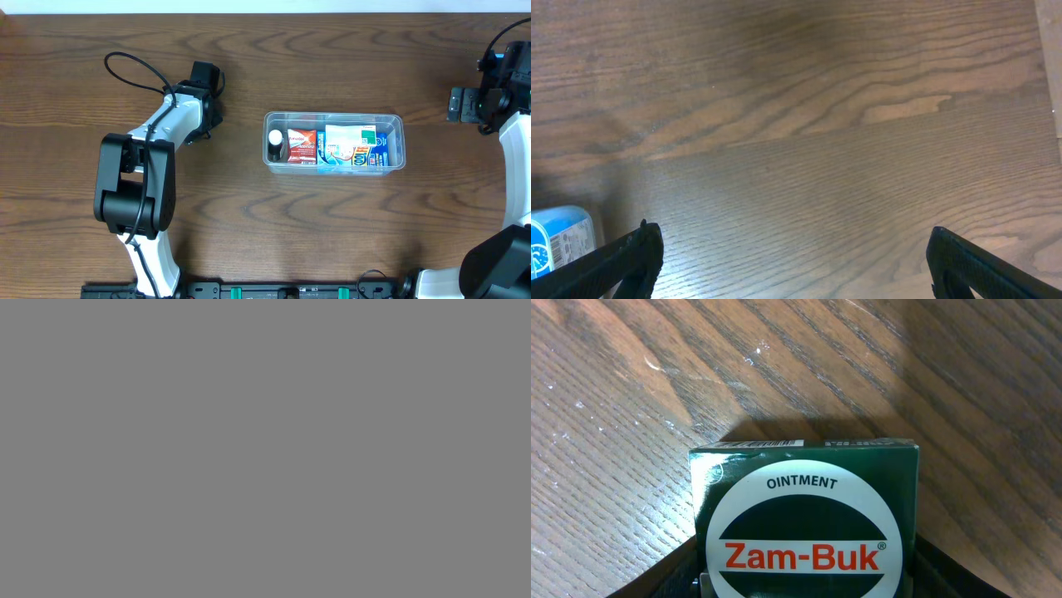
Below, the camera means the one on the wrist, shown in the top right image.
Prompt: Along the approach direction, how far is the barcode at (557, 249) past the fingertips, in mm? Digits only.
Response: 74

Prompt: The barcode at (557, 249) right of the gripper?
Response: No

